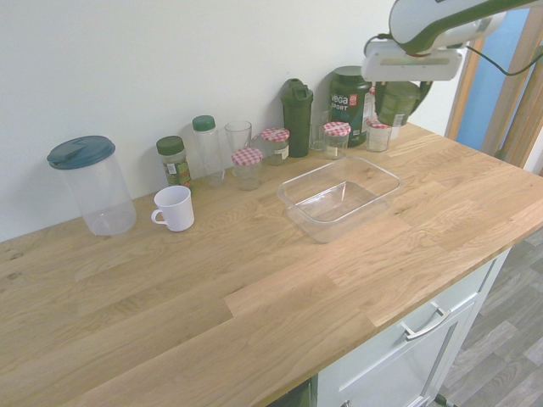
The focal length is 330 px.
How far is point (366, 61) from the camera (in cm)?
67.9
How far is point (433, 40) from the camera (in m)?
0.50
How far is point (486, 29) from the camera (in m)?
0.52
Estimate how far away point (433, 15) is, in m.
0.46
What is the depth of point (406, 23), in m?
0.50
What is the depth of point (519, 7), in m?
0.39
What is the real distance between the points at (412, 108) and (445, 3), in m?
0.36
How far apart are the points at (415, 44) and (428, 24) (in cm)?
3.7
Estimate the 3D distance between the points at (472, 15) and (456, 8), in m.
0.02
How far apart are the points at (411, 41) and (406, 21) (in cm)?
2.9
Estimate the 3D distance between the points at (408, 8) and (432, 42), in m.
0.06
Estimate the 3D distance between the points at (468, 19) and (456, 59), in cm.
27.8
